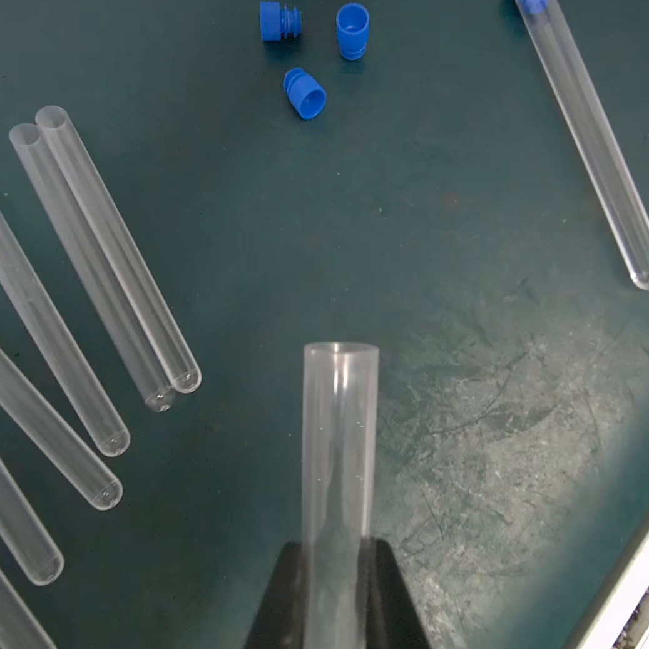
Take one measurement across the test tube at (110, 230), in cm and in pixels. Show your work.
Real size ~ 15.9 cm
Opposite edges: (46, 107), (193, 390)
Size in pixels = sqrt((193 - 46)**2 + (390 - 107)**2) = 319 px
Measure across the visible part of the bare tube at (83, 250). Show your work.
Real size ~ 15.9 cm
Opposite edges: (18, 125), (166, 408)
Size in pixels = sqrt((166 - 18)**2 + (408 - 125)**2) = 319 px
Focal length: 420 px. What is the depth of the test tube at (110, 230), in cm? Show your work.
Depth = focal length * real size / size in pixels = 420 * 15.9 / 319 = 20.9 cm
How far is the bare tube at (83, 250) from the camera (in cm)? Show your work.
Depth = focal length * real size / size in pixels = 420 * 15.9 / 319 = 20.9 cm
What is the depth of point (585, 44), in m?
0.21
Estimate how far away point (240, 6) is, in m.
0.22
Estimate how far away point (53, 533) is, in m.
0.19
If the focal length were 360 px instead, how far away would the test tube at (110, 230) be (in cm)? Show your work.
Depth = focal length * real size / size in pixels = 360 * 15.9 / 319 = 17.9 cm
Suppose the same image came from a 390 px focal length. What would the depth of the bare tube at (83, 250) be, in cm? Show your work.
Depth = focal length * real size / size in pixels = 390 * 15.9 / 319 = 19.4 cm
